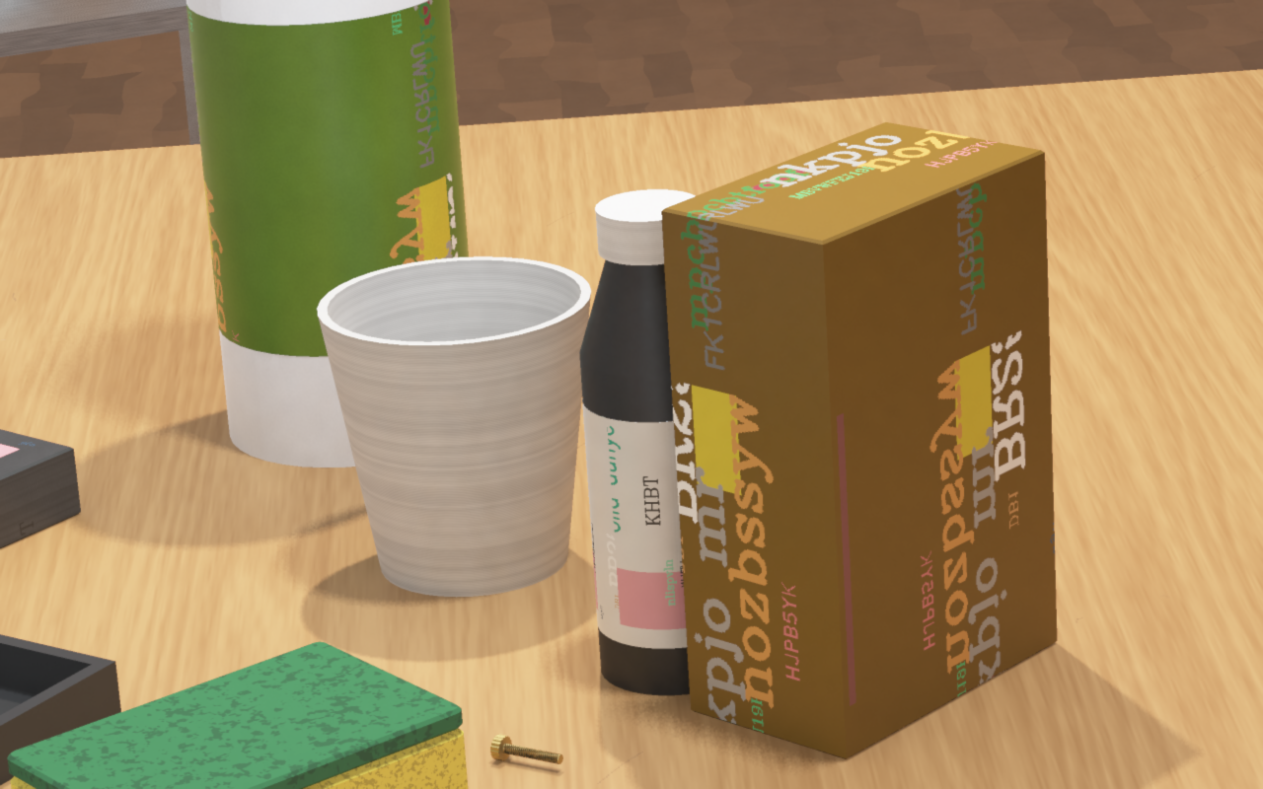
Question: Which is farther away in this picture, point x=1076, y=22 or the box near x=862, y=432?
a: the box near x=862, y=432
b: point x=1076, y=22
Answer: b

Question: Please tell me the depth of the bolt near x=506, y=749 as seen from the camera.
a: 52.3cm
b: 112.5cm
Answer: b

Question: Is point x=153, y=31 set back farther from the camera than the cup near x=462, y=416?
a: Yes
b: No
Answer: a

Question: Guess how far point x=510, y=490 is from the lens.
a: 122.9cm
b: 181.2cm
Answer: a

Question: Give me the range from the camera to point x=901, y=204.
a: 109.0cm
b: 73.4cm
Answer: a

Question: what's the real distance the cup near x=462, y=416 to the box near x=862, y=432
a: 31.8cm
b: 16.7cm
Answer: b

